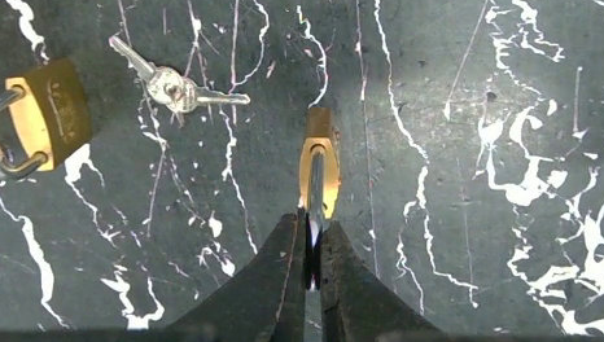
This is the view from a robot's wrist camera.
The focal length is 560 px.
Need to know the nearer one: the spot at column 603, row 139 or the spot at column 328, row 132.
spot at column 328, row 132

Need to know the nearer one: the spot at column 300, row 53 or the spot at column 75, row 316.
spot at column 300, row 53

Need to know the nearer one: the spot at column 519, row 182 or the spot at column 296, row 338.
spot at column 296, row 338

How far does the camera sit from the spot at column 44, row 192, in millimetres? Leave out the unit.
257

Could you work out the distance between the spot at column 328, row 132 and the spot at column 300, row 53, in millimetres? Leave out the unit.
46

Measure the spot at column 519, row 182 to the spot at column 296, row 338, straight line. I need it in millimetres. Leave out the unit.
176

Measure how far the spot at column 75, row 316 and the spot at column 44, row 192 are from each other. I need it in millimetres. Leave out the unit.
70

